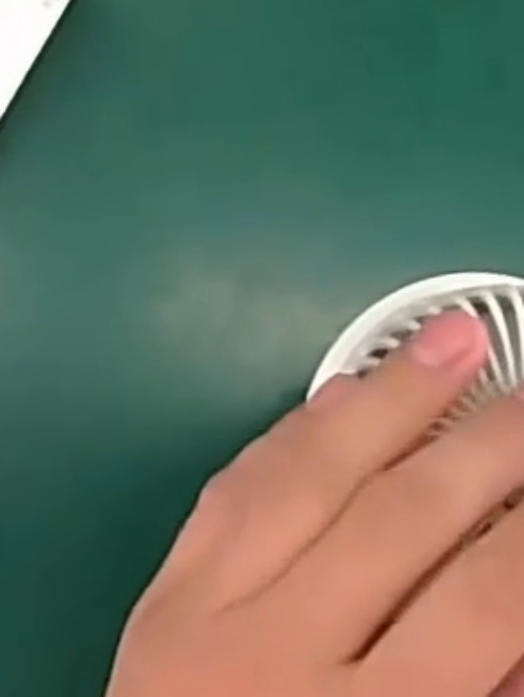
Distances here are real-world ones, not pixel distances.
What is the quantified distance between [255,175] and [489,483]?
0.12 m

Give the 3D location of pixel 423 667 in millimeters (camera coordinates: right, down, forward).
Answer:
(28, 57, 225)

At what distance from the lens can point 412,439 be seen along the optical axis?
0.25 metres

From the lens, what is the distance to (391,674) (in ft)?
0.73

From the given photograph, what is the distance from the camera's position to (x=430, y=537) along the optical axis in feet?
0.78

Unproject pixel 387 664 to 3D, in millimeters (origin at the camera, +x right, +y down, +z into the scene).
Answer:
(22, 56, 224)

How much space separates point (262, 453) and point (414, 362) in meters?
0.04

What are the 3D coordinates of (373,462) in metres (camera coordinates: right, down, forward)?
(0.022, 0.022, 0.245)

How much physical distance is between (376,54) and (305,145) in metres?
0.04

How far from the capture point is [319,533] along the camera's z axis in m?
0.24

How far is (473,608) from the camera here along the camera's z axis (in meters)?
0.23

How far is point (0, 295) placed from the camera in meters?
0.30

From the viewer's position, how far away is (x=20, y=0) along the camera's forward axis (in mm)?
293

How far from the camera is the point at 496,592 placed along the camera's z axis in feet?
0.76

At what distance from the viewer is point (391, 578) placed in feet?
0.76

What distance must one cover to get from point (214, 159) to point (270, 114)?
0.069 feet
